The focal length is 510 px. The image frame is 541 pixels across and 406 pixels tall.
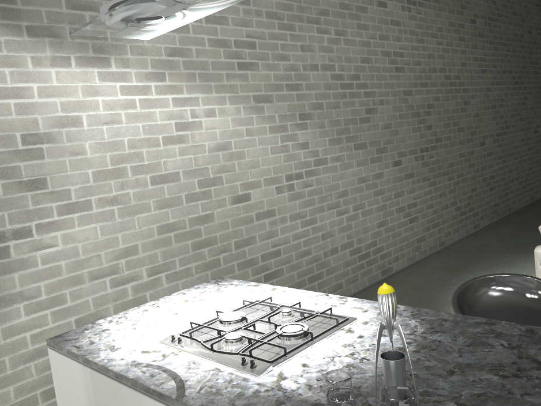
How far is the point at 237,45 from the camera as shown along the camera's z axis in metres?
4.06

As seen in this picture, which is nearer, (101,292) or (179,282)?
(101,292)

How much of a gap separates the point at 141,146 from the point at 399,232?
3.44 meters

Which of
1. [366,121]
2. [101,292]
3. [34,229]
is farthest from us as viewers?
[366,121]

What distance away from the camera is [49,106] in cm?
299

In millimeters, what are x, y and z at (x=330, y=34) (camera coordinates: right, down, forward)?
(582, -1625, 4934)

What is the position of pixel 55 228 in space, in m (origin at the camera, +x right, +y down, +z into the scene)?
(-1.28, 0.15, 3.01)

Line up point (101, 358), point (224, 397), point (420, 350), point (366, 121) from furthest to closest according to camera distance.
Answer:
point (366, 121)
point (101, 358)
point (420, 350)
point (224, 397)

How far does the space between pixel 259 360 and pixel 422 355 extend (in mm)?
476

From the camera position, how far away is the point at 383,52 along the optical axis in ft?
18.4

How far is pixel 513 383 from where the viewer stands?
49.9 inches

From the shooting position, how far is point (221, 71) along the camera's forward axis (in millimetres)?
3935

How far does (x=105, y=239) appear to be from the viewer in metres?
3.24

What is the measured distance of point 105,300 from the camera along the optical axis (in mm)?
3245

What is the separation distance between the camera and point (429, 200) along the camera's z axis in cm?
636

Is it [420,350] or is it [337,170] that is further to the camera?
[337,170]

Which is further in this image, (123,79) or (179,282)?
(179,282)

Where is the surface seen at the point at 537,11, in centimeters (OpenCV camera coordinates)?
(484, -348, 934)

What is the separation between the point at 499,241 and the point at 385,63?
9.20ft

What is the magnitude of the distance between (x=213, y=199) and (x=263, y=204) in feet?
1.80

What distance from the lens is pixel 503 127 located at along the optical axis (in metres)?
8.13

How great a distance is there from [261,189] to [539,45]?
7699mm

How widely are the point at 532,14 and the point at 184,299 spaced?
30.5 feet
